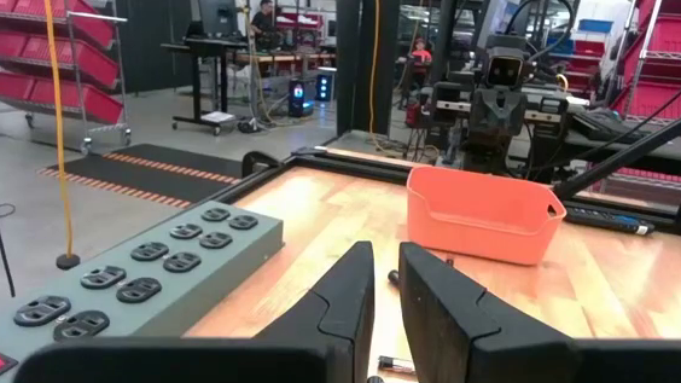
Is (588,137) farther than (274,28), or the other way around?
(274,28)

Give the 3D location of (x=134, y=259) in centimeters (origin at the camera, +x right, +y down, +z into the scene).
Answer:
(-19.4, 6.4, 37.5)

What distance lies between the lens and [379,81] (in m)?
3.59

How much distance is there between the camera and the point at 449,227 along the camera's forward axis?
50.5 cm

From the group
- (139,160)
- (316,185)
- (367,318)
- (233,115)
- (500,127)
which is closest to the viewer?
(367,318)

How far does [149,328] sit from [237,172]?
2.89 metres

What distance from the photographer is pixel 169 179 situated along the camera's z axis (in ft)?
9.45

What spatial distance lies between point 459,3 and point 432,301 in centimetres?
133.0

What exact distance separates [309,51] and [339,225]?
463.3 cm

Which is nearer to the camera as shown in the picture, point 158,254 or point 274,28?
point 158,254

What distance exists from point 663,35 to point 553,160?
160.7 cm

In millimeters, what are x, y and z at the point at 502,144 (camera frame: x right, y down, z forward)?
(293, -85, 692)

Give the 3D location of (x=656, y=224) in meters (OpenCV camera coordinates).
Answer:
(0.549, 0.057, 0.650)

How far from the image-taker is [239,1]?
468.4cm

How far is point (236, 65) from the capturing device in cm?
426.9

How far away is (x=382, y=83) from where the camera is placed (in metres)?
3.60

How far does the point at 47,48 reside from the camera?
3.09m

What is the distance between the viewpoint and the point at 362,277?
0.265 ft

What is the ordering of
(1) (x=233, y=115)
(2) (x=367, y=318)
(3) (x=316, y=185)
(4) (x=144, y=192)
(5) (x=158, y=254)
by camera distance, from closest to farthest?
(2) (x=367, y=318)
(5) (x=158, y=254)
(3) (x=316, y=185)
(4) (x=144, y=192)
(1) (x=233, y=115)

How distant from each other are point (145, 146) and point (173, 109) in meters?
1.50

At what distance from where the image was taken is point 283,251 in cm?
49.3

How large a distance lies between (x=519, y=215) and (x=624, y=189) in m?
1.05

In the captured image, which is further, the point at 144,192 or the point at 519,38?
the point at 144,192
